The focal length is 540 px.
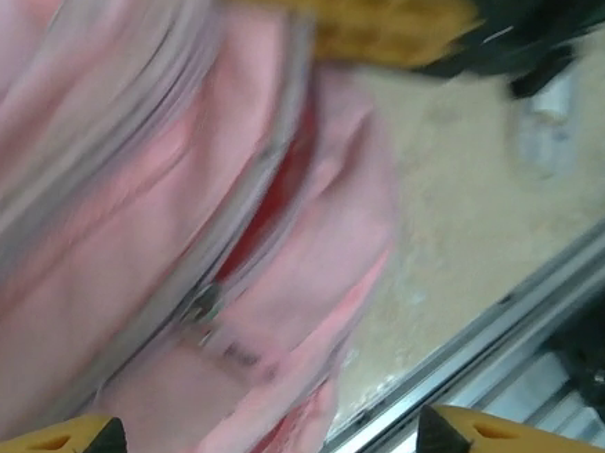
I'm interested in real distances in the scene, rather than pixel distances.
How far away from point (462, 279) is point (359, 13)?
25.2 cm

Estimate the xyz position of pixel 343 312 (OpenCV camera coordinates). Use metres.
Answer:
(0.013, 0.027, 0.171)

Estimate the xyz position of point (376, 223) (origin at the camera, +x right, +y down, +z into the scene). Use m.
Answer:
(0.024, -0.001, 0.176)

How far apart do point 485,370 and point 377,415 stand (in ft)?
0.267

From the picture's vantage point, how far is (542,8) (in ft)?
0.428

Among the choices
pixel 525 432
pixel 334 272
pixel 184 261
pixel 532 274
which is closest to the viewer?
pixel 525 432

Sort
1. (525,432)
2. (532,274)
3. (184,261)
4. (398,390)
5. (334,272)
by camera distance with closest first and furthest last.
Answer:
(525,432) → (184,261) → (334,272) → (398,390) → (532,274)

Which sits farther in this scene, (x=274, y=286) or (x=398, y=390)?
(x=398, y=390)

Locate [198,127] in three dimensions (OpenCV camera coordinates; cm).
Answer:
(-2.9, -2.7, 14.6)

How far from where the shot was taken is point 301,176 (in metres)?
0.163

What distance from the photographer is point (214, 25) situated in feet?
0.470

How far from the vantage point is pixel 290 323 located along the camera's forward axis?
0.531 feet

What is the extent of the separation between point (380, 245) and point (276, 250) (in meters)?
0.038

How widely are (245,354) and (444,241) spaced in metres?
0.228

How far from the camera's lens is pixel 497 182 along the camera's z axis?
38.2 centimetres

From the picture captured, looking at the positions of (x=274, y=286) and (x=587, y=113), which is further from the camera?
(x=587, y=113)

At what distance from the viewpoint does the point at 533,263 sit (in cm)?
37.8

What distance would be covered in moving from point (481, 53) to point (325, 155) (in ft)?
0.173

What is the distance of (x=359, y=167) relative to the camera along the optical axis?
179 millimetres

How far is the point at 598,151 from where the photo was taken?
0.423 metres

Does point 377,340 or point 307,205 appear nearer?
point 307,205

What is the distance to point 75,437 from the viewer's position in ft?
0.259

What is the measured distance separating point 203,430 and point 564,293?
0.305 meters
